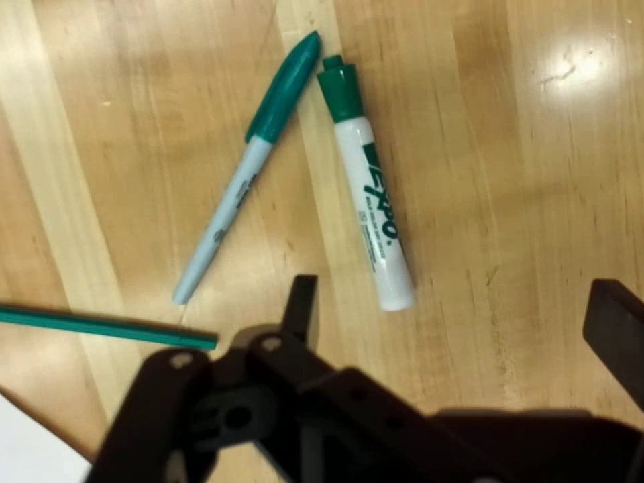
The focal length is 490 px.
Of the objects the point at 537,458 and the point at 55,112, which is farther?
the point at 55,112

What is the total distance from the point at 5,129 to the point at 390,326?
0.210 m

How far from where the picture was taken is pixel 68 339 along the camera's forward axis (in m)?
0.267

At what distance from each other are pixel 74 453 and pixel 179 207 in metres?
0.149

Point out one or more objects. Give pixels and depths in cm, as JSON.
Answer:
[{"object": "green stick", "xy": [76, 325], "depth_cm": 25.6}, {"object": "table", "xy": [539, 221], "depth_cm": 24.5}, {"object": "slim green marker", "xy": [247, 168], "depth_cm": 23.6}, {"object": "thick green marker", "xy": [367, 184], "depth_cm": 22.9}]

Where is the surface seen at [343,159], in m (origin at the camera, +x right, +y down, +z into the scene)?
(0.010, -0.039, 0.234)

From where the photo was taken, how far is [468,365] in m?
0.263

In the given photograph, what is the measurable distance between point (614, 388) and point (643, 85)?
0.163 metres

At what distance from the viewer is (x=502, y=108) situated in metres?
0.234

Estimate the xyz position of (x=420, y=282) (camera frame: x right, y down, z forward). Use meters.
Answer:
(0.052, 0.021, 0.255)

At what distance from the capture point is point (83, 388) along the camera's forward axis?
273mm

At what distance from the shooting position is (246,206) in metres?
0.249

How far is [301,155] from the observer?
0.243m

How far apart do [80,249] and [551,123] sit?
0.241 metres

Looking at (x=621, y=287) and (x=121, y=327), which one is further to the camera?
(x=121, y=327)

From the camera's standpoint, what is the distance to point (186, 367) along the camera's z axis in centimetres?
10.5

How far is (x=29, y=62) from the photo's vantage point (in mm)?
240
